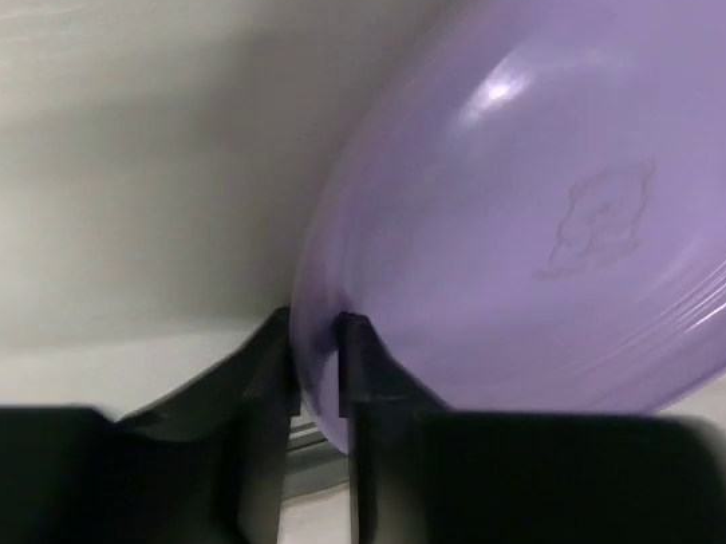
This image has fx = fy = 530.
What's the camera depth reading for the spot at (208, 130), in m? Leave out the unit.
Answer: 0.105
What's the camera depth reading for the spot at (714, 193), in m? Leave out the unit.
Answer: 0.166
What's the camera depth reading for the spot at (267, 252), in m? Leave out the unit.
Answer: 0.131
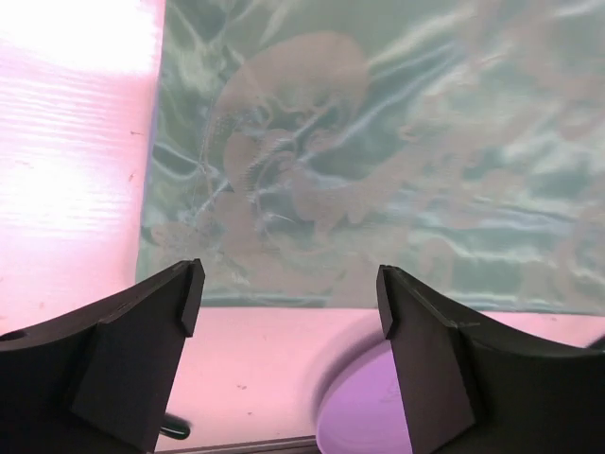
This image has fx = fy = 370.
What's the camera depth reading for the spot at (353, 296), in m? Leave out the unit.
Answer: 0.299
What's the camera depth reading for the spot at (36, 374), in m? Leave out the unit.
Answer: 0.063
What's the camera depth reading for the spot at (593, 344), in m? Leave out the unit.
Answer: 0.469
